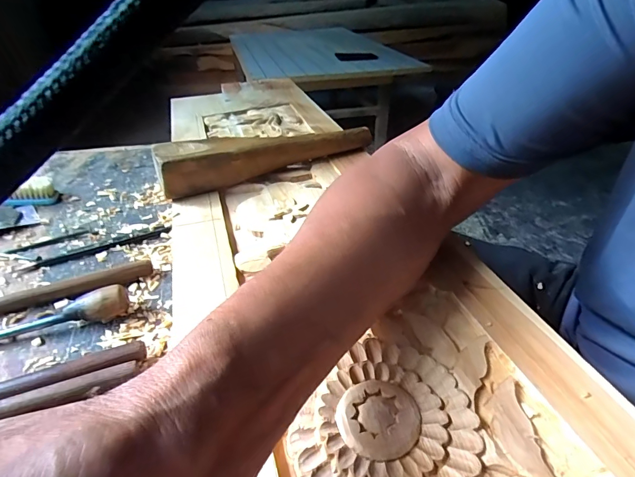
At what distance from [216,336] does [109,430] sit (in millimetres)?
48

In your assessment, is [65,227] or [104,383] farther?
[65,227]

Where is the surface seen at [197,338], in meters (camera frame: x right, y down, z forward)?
(-0.046, 0.038, 0.148)

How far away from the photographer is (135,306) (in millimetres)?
371

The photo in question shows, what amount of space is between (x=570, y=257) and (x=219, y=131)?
1.171 metres

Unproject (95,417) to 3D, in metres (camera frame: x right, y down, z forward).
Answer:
(-0.065, 0.052, 0.114)

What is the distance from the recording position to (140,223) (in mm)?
483

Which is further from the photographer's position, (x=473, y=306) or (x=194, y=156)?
(x=194, y=156)

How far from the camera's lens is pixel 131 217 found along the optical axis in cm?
49.8

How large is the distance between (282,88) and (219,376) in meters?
0.746

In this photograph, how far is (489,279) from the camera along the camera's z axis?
316mm

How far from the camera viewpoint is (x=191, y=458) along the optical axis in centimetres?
12.1

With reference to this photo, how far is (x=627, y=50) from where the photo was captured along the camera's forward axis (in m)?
0.204

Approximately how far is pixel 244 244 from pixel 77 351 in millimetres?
165

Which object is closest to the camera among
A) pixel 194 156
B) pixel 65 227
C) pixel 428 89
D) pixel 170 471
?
pixel 170 471

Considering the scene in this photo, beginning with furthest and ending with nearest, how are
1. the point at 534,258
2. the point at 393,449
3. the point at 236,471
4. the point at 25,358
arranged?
1. the point at 534,258
2. the point at 25,358
3. the point at 393,449
4. the point at 236,471

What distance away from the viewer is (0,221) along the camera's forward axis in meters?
0.458

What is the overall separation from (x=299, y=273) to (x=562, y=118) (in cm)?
18.4

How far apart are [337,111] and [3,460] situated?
1756 mm

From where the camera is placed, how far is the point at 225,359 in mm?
145

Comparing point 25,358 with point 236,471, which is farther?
point 25,358

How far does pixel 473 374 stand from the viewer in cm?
24.6

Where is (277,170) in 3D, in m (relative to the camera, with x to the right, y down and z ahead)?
(-0.049, -0.084, 0.480)
